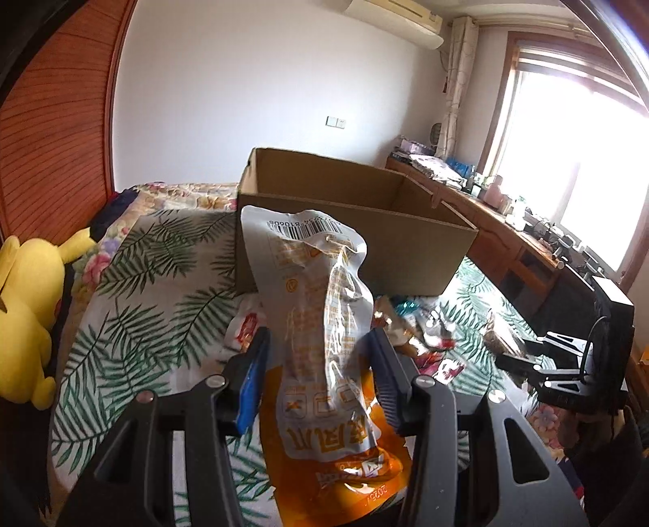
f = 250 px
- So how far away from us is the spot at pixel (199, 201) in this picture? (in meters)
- Approximately 1.00 metres.
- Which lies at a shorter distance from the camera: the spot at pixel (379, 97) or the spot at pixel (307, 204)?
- The spot at pixel (307, 204).
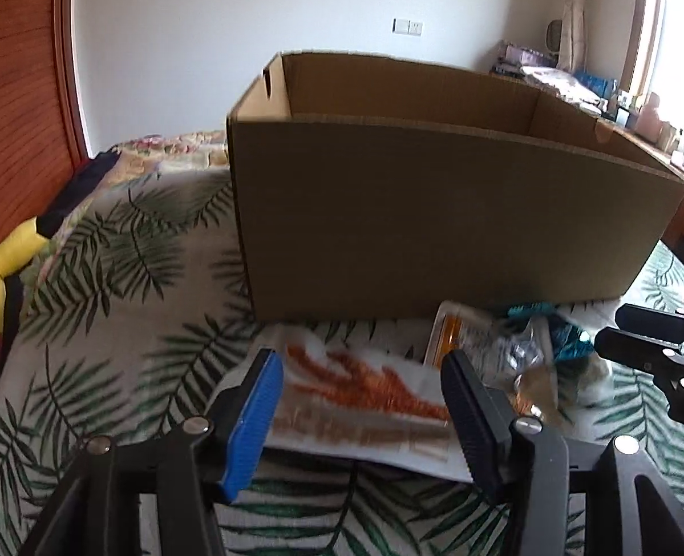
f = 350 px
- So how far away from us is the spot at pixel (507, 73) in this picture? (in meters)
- Approximately 1.64 metres.
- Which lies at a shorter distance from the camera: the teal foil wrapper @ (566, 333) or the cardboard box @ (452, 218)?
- The cardboard box.
